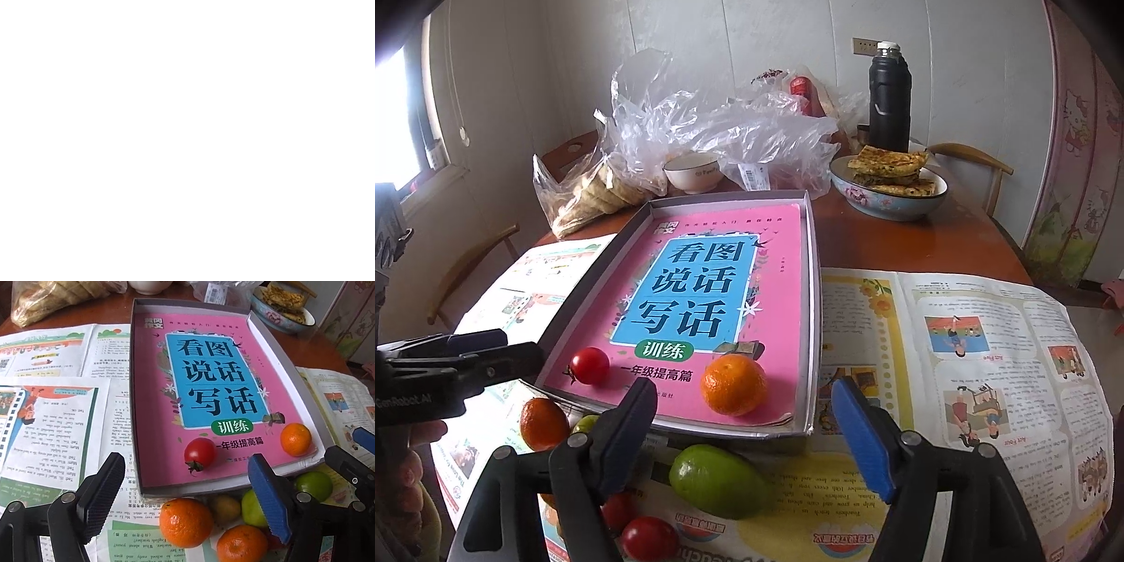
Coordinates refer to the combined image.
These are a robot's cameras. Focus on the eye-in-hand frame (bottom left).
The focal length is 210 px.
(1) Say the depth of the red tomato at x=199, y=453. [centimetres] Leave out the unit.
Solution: 16.9
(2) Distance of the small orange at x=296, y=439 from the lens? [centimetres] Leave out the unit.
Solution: 19.6
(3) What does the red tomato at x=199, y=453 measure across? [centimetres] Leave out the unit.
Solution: 3.0
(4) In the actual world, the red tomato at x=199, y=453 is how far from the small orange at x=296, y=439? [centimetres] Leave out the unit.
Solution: 10.9
